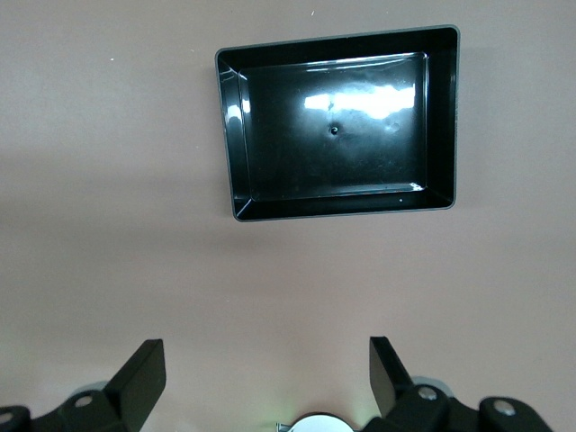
Operator: Please tell me the depth of pixel 353,243 as seen from the camera. (in cm)
Robot: 61.6 cm.
Operator: I need the actual distance from pixel 48,279 to pixel 269,99, not the on-screen one. (in cm)
Robot: 55.0 cm.
Operator: Depth reading at pixel 426,388? (in cm)
Robot: 10.6 cm.
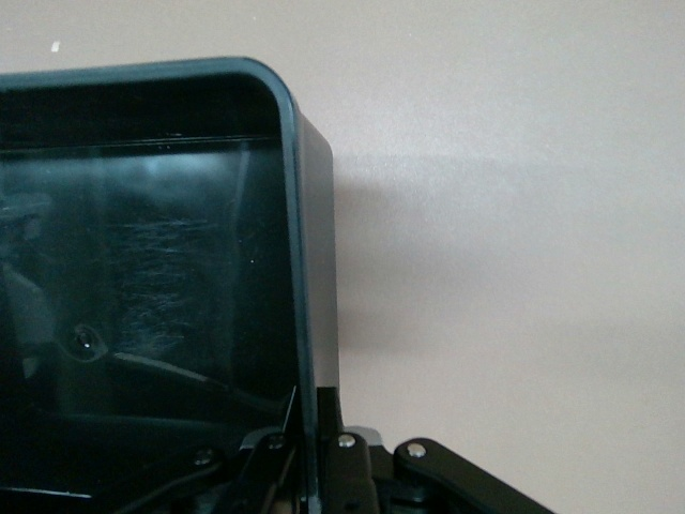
Operator: Please tell me the depth of pixel 258,439 as seen from the camera. (in cm)
Robot: 12.8 cm.
Operator: I need the actual distance from pixel 289,125 to pixel 12,227, not the on-screen one. (in cm)
Robot: 22.2 cm.
Operator: Depth reading at pixel 368,240? (in cm)
Robot: 27.0 cm.
